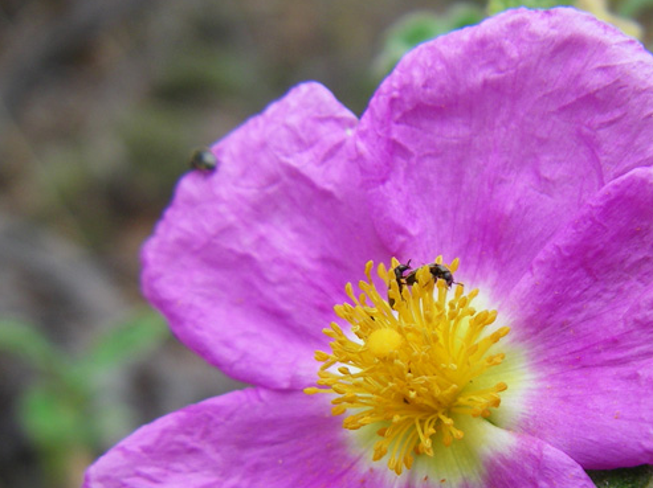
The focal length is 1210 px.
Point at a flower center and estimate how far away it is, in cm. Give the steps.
Pixel: (411, 360)
Edges: (395, 471), (424, 267)
Apparent span = sqrt((424 - 395)^2 + (471 - 267)^2) = 206 px
Actual span: about 1.3 cm
Distance from the camera = focal length * actual span / apparent span = 1210 * 1.3 / 206 = 7.6 cm
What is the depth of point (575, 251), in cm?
7.2
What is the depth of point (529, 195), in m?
0.075
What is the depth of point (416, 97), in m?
0.075
